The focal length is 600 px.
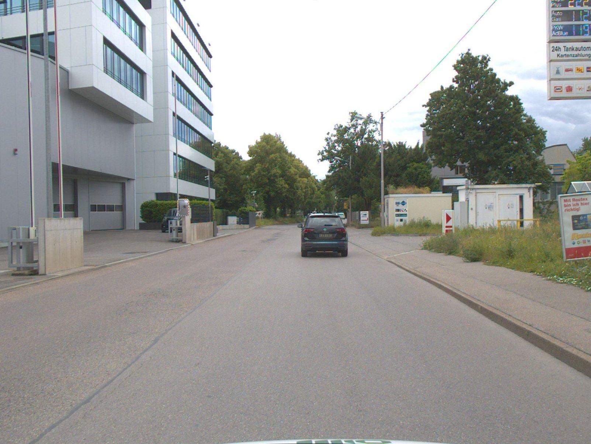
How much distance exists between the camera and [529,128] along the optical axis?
5116 cm

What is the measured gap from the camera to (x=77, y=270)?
17.1 m

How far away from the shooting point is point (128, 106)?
40.6m

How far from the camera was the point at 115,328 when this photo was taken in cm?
845

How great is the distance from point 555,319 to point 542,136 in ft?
153

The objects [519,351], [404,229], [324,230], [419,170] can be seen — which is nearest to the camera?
[519,351]

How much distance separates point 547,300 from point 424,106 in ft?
143

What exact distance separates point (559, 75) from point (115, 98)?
97.2 ft

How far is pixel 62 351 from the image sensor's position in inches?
278

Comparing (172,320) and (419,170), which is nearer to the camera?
(172,320)

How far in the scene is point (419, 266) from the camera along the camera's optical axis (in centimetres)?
1654

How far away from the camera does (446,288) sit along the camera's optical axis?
476 inches

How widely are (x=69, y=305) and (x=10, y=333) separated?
262 centimetres

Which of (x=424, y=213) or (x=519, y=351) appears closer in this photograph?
(x=519, y=351)

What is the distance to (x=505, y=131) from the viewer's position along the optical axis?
4963 cm

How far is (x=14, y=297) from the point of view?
11.8 metres

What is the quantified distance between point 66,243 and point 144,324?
9402mm

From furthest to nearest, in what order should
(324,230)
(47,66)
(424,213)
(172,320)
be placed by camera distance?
(424,213) > (324,230) > (47,66) > (172,320)

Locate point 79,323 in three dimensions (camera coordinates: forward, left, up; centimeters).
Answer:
(886, 316, -142)

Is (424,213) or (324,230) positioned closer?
(324,230)

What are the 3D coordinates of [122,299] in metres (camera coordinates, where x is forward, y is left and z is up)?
(11.47, 3.30, -1.40)

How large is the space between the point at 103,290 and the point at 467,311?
769cm

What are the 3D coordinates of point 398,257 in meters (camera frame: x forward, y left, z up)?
(21.08, -3.65, -1.19)
